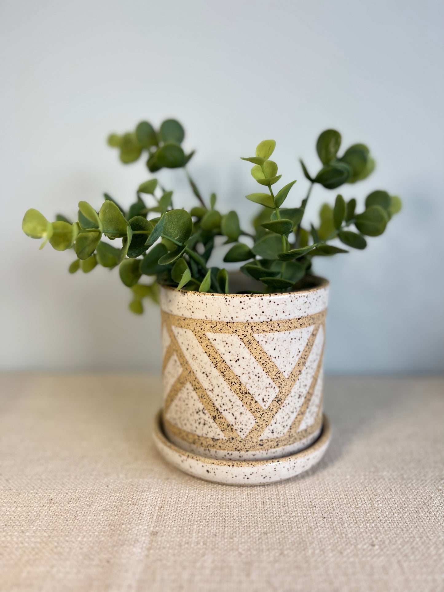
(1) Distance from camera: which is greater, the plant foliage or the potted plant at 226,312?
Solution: plant foliage
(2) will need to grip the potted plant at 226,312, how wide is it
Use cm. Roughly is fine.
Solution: 22
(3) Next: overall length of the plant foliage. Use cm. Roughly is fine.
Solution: 23
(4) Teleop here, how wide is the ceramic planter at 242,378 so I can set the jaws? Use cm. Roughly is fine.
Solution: 11
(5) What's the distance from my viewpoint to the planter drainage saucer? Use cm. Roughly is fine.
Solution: 38
